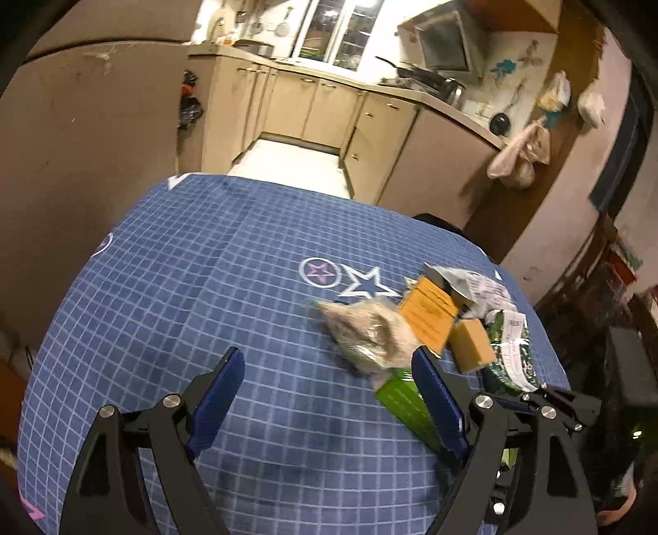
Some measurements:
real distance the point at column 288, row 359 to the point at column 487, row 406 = 14.4 cm
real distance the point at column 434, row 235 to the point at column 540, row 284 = 128.5 cm
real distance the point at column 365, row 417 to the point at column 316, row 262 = 16.2 cm
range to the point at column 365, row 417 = 16.4 cm
